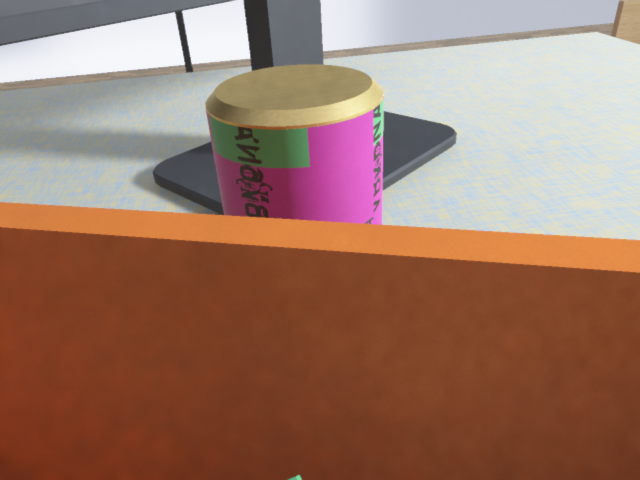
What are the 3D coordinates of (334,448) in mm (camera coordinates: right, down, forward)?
(4, 53, 133)

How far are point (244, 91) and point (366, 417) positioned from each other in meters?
0.121

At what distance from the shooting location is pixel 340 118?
0.168 meters

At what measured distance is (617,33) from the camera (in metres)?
2.470

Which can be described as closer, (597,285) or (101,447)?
(597,285)

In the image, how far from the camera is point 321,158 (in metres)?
0.172

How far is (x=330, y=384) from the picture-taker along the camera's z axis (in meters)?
0.120

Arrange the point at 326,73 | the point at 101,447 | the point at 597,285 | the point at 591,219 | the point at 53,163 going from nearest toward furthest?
1. the point at 597,285
2. the point at 101,447
3. the point at 326,73
4. the point at 591,219
5. the point at 53,163

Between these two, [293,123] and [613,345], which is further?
[293,123]

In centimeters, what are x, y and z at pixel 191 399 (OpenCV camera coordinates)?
(-3.3, 4.1, 13.4)

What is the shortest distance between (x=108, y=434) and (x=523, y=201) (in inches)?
11.75

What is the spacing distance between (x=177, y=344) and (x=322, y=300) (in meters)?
0.040

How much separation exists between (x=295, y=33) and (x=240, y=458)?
32.2 cm

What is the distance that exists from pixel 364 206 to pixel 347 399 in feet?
0.286

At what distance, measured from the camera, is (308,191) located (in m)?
0.178

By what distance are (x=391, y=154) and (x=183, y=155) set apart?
17.2cm

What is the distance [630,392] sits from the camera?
10.3 cm

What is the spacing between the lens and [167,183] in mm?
391

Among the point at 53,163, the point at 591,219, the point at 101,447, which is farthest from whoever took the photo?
the point at 53,163

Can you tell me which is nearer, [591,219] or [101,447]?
[101,447]

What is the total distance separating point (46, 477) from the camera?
0.569 ft

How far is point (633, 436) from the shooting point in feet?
0.359

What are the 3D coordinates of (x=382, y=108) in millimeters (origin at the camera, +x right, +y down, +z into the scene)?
(23, -48, 187)
